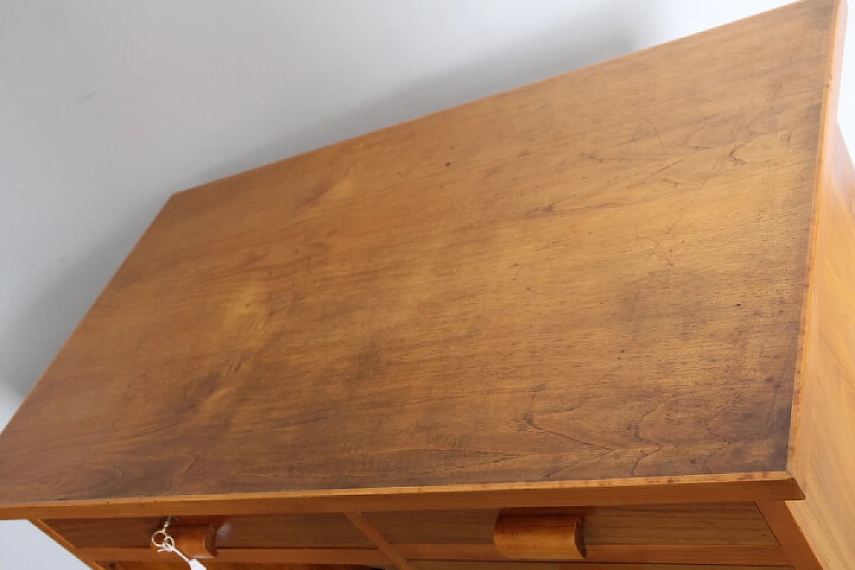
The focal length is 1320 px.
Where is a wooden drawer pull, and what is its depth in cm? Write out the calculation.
Pixel: (540, 536)
Edges: (492, 535), (584, 540)
Span in the image = √((584 − 492)² + (540 − 535)²) = 92 px
True span ≈ 8.2 cm
Distance = focal length × true span ÷ span in the image = 1320 × 8.2 ÷ 92 = 117.7 cm
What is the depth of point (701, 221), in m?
1.24
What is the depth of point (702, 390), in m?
1.09
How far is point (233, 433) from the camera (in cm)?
138.3
